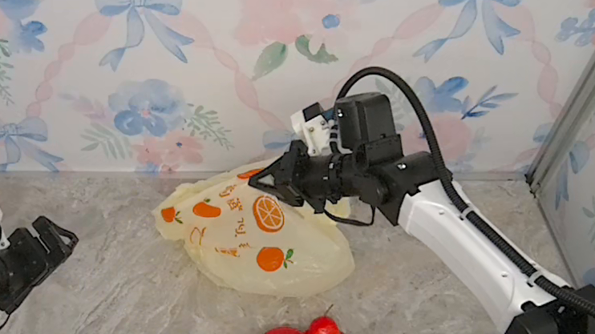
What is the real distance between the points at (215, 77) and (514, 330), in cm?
73.7
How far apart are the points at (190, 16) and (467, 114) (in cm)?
57.7
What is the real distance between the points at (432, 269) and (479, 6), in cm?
46.2
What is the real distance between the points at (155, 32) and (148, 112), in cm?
17.4
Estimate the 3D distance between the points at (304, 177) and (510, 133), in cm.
65.1
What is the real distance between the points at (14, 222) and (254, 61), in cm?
55.3
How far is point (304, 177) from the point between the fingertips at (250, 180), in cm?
10.7
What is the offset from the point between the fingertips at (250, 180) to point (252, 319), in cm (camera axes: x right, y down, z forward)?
1.1, 22.5, 15.4
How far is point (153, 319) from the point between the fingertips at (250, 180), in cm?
31.3
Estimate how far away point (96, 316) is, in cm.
103.4
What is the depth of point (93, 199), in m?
1.213
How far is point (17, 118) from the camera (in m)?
1.177
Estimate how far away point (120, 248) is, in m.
1.128
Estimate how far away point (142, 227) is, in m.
1.163
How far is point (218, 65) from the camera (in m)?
1.091
